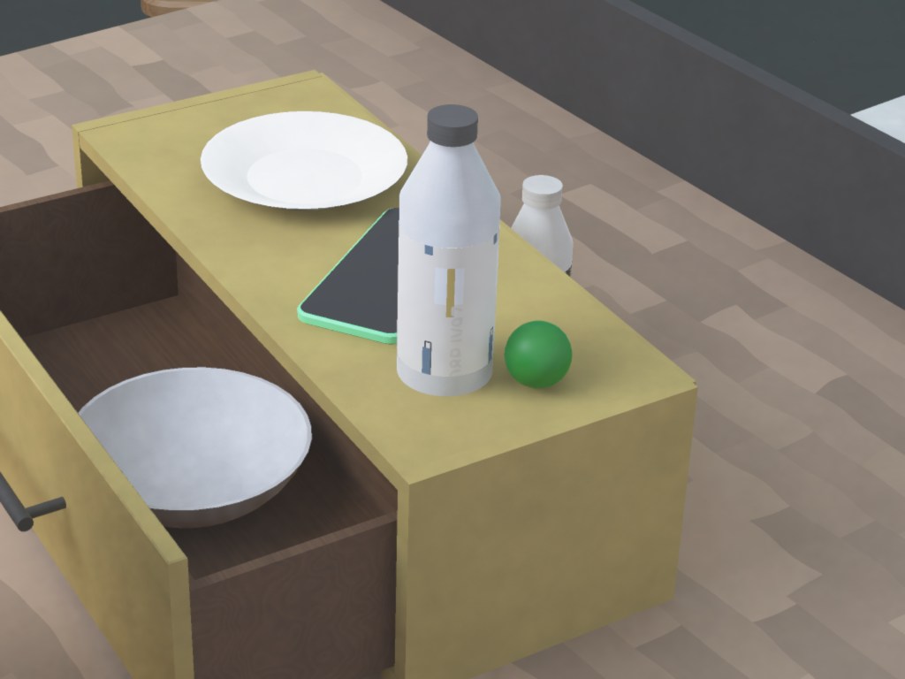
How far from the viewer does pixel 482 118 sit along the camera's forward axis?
197.6 centimetres

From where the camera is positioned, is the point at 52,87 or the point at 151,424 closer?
the point at 151,424

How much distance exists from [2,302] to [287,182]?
0.851 ft

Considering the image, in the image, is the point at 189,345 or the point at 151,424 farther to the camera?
the point at 189,345

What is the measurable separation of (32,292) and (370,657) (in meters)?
0.474

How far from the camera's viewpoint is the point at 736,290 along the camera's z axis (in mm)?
1720

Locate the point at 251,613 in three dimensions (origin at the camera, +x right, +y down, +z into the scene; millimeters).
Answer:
(-120, 163, 1204)

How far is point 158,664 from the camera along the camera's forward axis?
1.217m

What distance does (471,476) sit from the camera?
47.80 inches

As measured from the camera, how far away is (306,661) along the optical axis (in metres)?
1.250

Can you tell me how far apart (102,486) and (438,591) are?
0.709ft

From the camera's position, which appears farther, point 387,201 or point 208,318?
point 208,318

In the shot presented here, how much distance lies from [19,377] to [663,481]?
426 millimetres

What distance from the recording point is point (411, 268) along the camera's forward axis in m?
1.228

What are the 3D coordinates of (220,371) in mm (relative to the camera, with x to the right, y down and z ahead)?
(-170, 24, 1481)

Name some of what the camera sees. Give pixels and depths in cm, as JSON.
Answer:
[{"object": "bottle", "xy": [448, 261], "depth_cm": 121.4}, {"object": "bowl", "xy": [201, 441], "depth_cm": 147.6}]

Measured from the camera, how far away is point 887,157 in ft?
5.449

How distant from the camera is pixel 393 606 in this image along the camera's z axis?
126.7 cm
